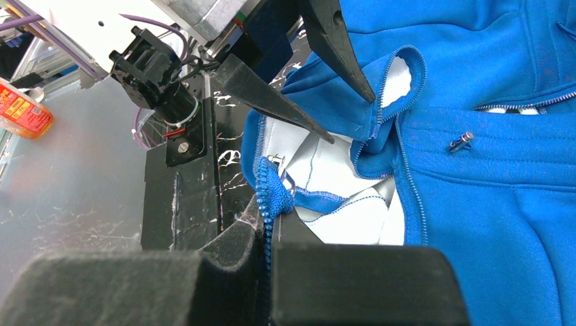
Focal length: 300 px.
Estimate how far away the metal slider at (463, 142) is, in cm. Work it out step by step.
Real span ≈ 2.4 cm
Edges: (450, 152), (473, 136)
Span in pixels = √((473 - 450)² + (152 - 136)²) = 28 px
Distance from the camera = focal length × real span / span in pixels = 300 × 2.4 / 28 = 25.7 cm
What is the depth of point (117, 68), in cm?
37.8
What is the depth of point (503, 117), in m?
0.27
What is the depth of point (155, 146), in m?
0.50
